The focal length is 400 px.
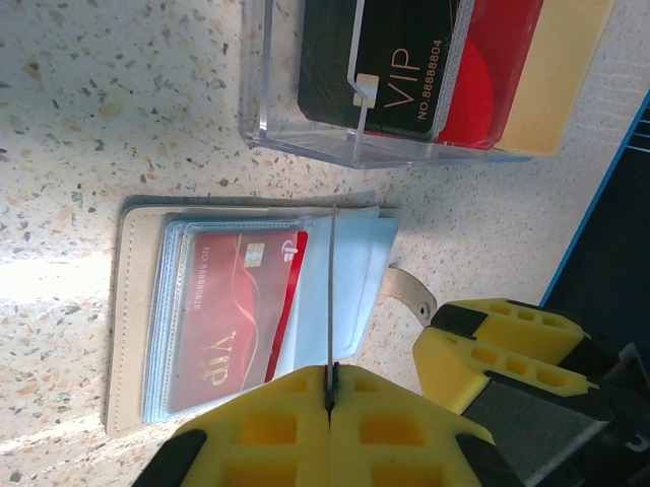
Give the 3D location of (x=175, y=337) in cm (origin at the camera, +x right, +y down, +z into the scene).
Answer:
(-6.3, 4.0, 16.6)

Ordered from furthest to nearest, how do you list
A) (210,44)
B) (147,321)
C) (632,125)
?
1. (632,125)
2. (147,321)
3. (210,44)

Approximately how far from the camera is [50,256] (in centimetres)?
12.6

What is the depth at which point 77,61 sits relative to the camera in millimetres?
110

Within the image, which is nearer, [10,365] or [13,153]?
[13,153]

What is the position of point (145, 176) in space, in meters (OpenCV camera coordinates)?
(-0.062, -0.023, 0.135)

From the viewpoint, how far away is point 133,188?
0.13m

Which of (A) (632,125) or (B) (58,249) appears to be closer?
(B) (58,249)

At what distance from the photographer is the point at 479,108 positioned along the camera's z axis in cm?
15.0

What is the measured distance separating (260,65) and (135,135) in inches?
2.04

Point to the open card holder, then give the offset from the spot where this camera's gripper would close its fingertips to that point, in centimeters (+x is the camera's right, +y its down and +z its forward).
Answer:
(122, 304), offset (-7.8, -1.1, 5.6)

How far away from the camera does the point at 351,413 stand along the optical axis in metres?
0.07

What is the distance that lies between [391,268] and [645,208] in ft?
1.62

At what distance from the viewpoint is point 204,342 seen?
0.17 metres

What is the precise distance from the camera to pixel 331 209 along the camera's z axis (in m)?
0.20

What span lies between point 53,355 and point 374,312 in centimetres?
18.7

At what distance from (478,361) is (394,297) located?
0.387 feet

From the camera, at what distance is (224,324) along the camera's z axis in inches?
6.84
